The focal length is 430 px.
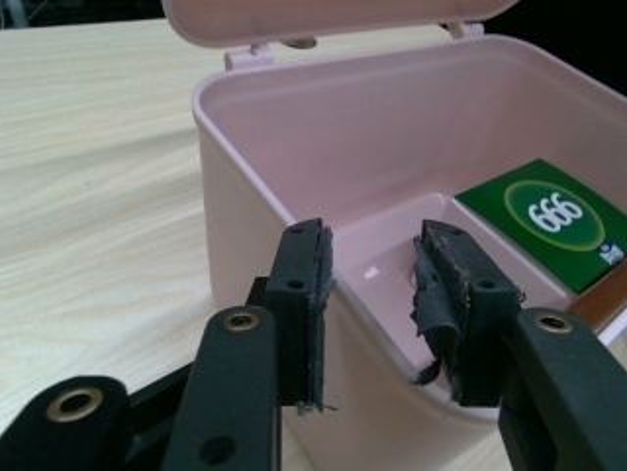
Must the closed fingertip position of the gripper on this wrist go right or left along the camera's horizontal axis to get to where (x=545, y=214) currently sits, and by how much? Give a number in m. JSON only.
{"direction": "right", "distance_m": 0.105}

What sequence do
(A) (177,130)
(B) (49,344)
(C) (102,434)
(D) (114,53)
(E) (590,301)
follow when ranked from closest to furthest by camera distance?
1. (C) (102,434)
2. (E) (590,301)
3. (B) (49,344)
4. (A) (177,130)
5. (D) (114,53)

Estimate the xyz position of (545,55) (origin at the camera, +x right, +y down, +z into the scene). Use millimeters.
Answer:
(138, -107, 245)

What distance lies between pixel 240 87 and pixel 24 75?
11.83 inches

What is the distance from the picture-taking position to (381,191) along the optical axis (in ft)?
0.983

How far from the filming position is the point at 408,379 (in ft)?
0.276

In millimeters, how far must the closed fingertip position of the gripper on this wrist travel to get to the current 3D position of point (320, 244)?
21

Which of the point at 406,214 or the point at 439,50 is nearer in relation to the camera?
the point at 439,50

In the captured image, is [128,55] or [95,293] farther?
[128,55]

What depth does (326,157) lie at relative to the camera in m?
0.241

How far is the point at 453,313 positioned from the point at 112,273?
224 mm

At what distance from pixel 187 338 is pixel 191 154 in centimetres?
16.0

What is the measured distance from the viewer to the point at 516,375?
70mm

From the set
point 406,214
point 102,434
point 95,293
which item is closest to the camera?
point 102,434

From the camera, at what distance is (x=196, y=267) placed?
10.37 inches

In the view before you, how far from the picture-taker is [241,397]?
0.182 feet

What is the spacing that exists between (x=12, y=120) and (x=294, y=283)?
351 millimetres

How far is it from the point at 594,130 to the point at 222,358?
25.8cm

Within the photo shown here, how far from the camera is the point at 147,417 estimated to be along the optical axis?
2.56 inches

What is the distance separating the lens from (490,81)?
26.6 centimetres

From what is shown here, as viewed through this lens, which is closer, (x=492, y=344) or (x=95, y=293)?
(x=492, y=344)

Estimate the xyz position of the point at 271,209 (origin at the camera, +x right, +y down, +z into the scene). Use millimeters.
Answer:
(-11, -7, 116)

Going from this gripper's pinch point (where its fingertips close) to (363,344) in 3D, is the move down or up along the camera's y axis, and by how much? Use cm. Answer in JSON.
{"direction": "down", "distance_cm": 2.2}

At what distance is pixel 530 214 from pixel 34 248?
279mm

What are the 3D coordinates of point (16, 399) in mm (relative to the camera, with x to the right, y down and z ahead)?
(-135, 75, 200)

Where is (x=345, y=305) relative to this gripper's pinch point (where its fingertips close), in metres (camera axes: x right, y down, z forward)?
(-0.009, 0.013, -0.017)

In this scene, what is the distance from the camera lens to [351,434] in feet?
0.458
